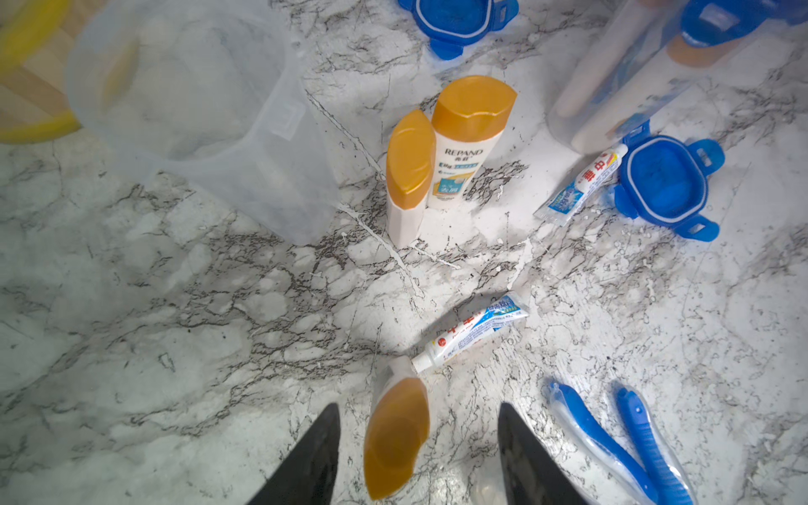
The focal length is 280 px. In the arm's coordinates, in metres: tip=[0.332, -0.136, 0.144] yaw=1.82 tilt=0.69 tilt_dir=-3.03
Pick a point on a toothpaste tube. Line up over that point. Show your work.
Toothpaste tube: pixel (556, 211)
Where the gripper would land: (407, 400)
Offset right in the image ≈ 0.139 m
Offset up in the image ≈ 0.117 m
Image right, in the arm's axes = (cos(yaw), sin(yaw)) = (cos(1.82), sin(1.82)) = (-0.247, 0.969)
Image up, in the arm's axes = (-sin(yaw), cos(yaw)) = (-0.969, -0.247)
Move = offset right * image right + offset up * image up = 0.139 * (-0.247, 0.969) + 0.117 * (-0.969, -0.247) = (-0.148, 0.106) m
New position = tip + move = (0.332, -0.136) + (-0.148, 0.106) = (0.184, -0.030) m
Length of the move = sqrt((-0.148)^2 + 0.106^2) = 0.182 m
Lined up before the move (within 0.02 m)? 0.182 >= 0.02, so no
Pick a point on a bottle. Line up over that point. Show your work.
Bottle: pixel (410, 148)
Where the gripper would land: (407, 400)
Offset right in the image ≈ 0.001 m
Offset up in the image ≈ 0.103 m
Image right, in the arm's axes = (cos(yaw), sin(yaw)) = (cos(1.82), sin(1.82)) = (-0.247, 0.969)
Image up, in the arm's axes = (-sin(yaw), cos(yaw)) = (-0.969, -0.247)
Move = offset right * image right + offset up * image up = 0.001 * (-0.247, 0.969) + 0.103 * (-0.969, -0.247) = (-0.100, -0.024) m
New position = tip + move = (0.332, -0.136) + (-0.100, -0.024) = (0.232, -0.160) m
Length of the move = sqrt((-0.100)^2 + (-0.024)^2) = 0.103 m
Lined up before the move (within 0.02 m)? 0.103 >= 0.02, so no
